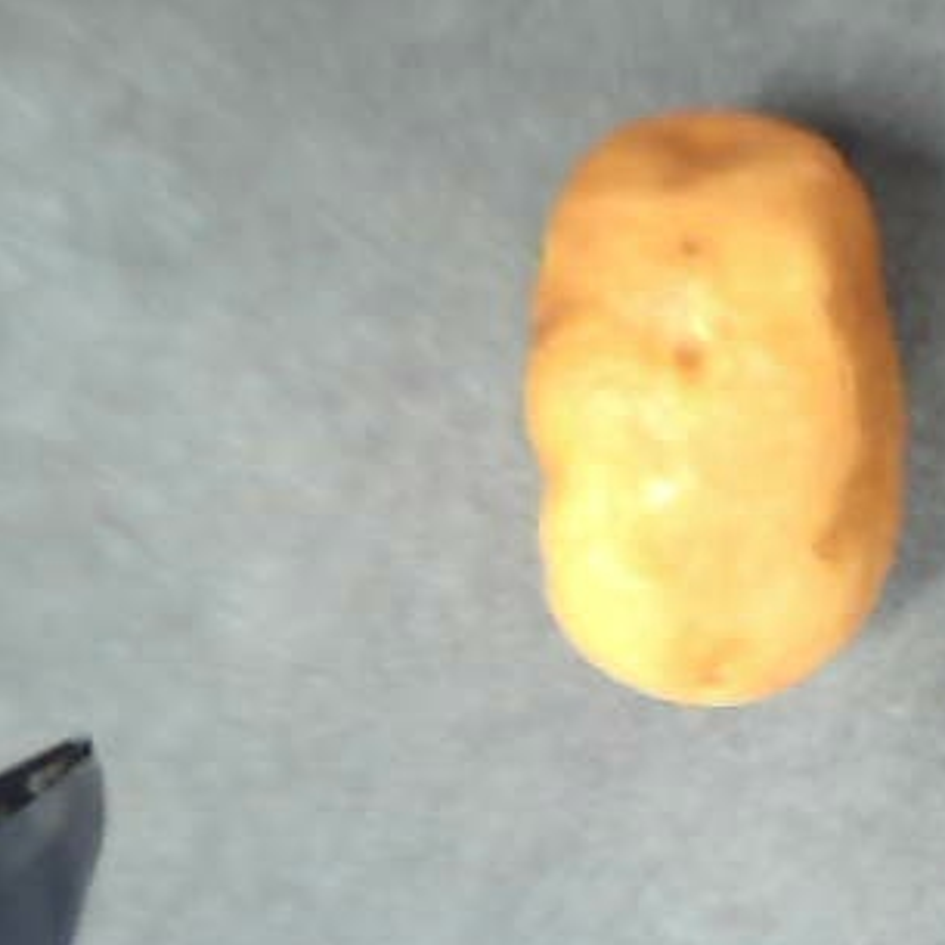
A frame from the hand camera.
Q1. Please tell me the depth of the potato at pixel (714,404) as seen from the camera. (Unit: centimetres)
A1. The depth is 19.8cm.

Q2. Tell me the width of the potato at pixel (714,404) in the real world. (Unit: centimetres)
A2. It measures about 5.9cm.

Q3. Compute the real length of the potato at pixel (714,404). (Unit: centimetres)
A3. I'd put the potato at pixel (714,404) at 9.2cm.

